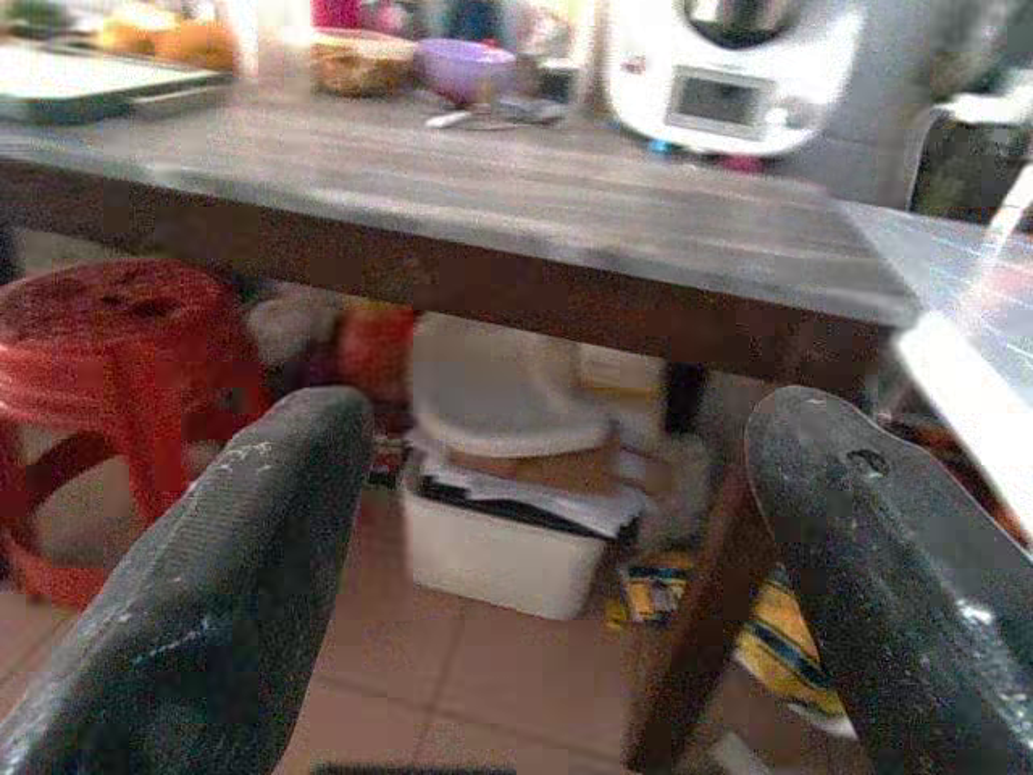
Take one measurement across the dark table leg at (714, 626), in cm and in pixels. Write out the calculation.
Physical size ≈ 6.2 cm
Endpoints: (678, 613), (737, 635)
Apparent size = √((737 - 678)² + (635 - 613)²) = 63 px
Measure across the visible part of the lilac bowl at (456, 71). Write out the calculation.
Physical size ≈ 13.1 cm
Endpoints: (416, 66), (512, 78)
Apparent size = √((512 - 416)² + (78 - 66)²) = 97 px
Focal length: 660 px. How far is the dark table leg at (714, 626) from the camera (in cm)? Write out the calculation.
Depth = focal length · physical size / apparent size = 660 · 6.2 / 63 = 65.0 cm
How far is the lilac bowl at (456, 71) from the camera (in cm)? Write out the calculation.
Depth = focal length · physical size / apparent size = 660 · 13.1 / 97 = 89.1 cm
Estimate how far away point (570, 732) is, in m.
0.87
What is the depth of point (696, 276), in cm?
46.7
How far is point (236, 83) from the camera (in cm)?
78.1
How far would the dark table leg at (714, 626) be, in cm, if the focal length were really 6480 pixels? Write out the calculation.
Depth = focal length · physical size / apparent size = 6480 · 6.2 / 63 = 637.7 cm
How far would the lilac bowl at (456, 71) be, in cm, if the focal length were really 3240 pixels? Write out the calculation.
Depth = focal length · physical size / apparent size = 3240 · 13.1 / 97 = 437.6 cm
